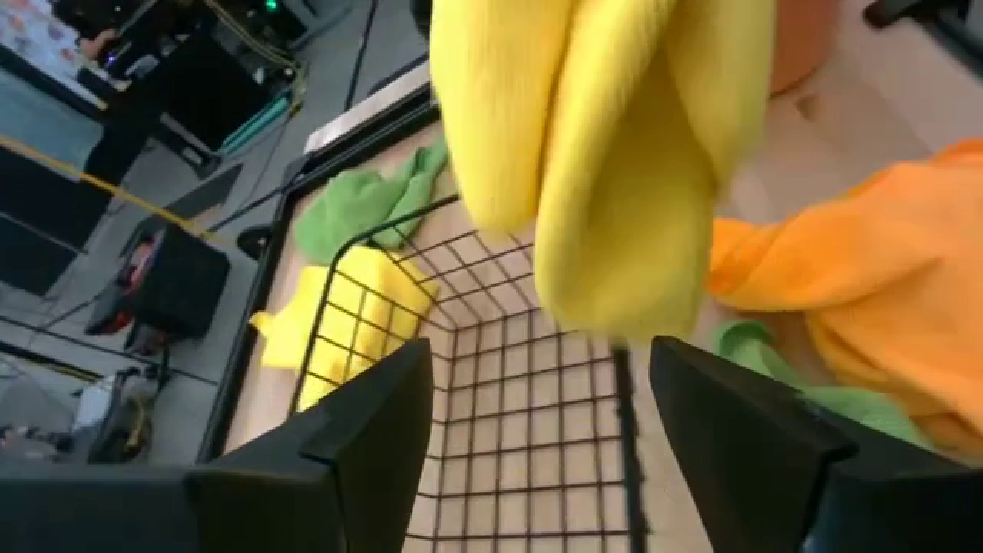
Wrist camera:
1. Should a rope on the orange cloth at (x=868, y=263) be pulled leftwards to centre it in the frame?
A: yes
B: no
A
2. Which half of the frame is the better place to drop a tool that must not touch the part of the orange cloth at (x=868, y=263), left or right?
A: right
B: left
B
